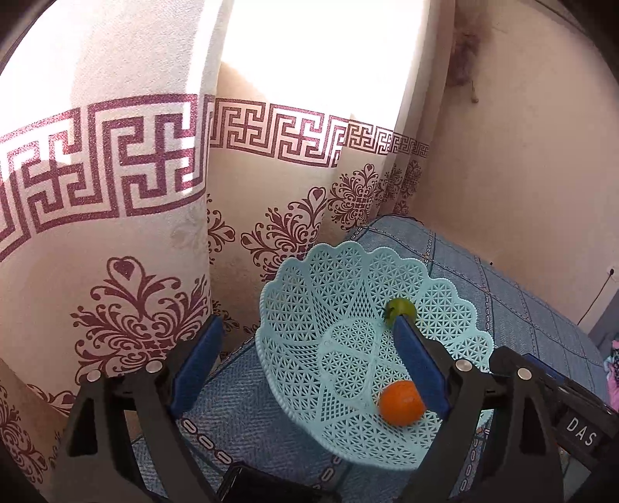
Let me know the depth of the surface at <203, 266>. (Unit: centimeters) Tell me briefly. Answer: The surface at <203, 266> is at a depth of 12.9 centimeters.
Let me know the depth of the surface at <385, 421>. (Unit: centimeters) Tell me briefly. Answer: The surface at <385, 421> is at a depth of 14.8 centimeters.
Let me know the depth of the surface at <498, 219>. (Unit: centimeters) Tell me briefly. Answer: The surface at <498, 219> is at a depth of 93.3 centimeters.
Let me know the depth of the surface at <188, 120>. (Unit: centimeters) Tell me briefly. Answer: The surface at <188, 120> is at a depth of 7.6 centimeters.
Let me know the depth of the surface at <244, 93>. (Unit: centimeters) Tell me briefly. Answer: The surface at <244, 93> is at a depth of 17.3 centimeters.
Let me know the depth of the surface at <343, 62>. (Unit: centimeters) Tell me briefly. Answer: The surface at <343, 62> is at a depth of 16.1 centimeters.
